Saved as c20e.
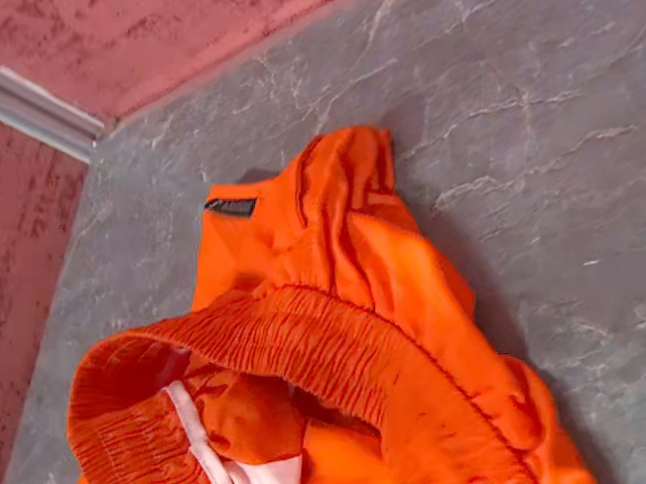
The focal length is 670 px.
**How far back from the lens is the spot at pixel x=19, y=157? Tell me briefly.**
Its depth is about 785 mm.

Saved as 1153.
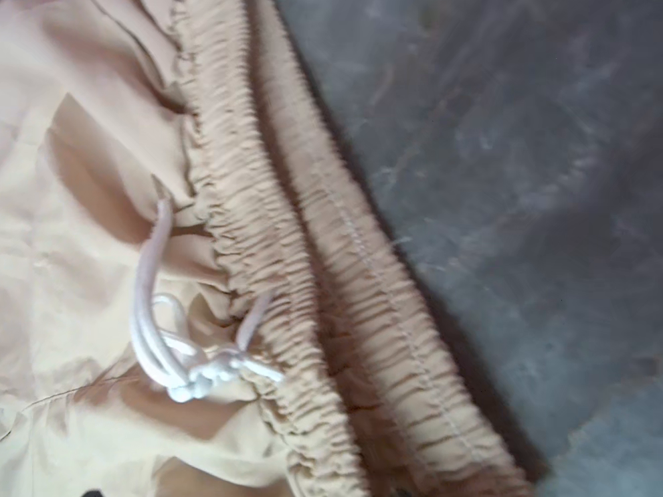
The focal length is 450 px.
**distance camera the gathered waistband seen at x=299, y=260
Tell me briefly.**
It's 171 mm away.

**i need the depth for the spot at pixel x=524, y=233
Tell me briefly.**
I'd say 146 mm.

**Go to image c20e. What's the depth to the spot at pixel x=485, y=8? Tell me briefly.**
384 mm, roughly.

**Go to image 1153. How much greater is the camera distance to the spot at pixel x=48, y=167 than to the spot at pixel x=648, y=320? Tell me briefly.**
Looks like 96 mm.

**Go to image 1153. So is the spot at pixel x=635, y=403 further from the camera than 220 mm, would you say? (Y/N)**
N

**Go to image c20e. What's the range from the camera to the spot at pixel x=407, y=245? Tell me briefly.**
320 mm.

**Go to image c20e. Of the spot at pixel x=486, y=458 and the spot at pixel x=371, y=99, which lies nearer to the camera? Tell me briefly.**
The spot at pixel x=486, y=458 is closest.

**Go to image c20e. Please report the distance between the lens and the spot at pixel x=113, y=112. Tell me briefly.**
About 797 mm.

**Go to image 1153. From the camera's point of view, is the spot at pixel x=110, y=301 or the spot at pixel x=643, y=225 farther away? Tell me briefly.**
The spot at pixel x=110, y=301 sits farther back.

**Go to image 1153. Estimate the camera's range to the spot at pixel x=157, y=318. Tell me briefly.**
Roughly 188 mm from the viewpoint.

